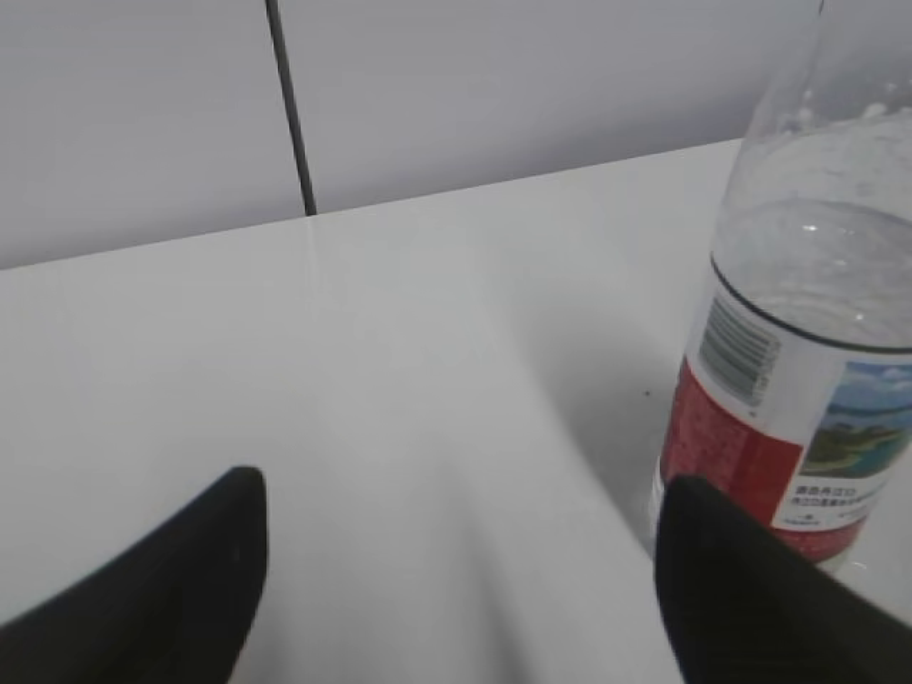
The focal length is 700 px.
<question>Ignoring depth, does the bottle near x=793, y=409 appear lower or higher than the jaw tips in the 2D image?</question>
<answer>Higher.</answer>
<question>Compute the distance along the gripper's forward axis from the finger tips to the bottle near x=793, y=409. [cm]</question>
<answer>About 5.2 cm.</answer>
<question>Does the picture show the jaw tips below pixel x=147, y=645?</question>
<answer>No.</answer>
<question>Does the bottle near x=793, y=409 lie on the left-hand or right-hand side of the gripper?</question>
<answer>Right.</answer>
